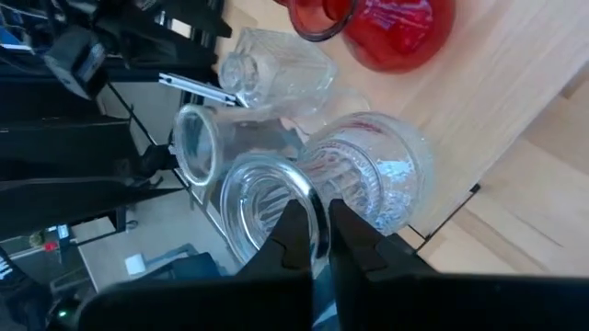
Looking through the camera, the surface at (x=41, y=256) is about 110 inches away.
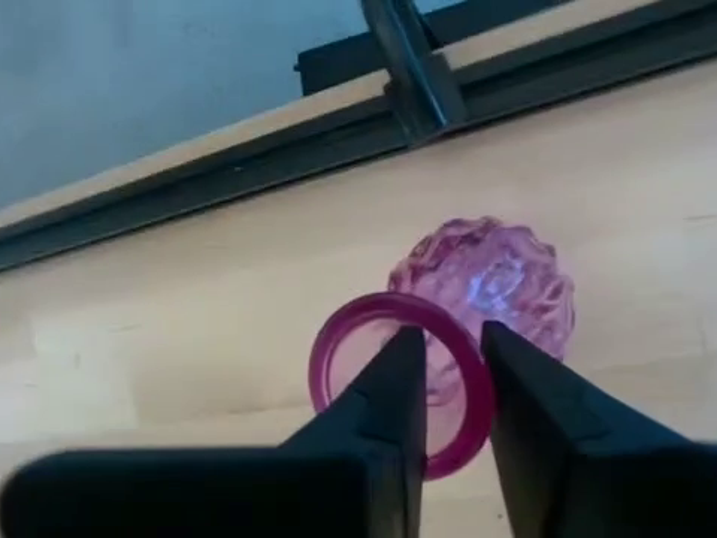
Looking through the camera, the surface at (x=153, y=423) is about 10 inches away.
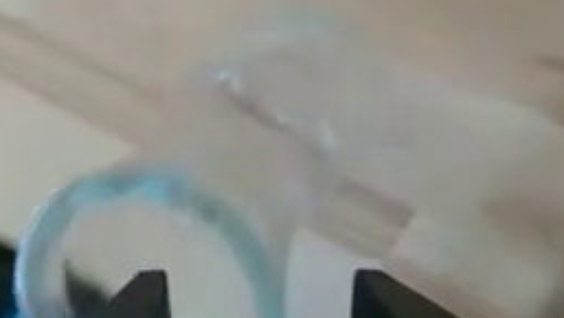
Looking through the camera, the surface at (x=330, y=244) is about 11 inches away.
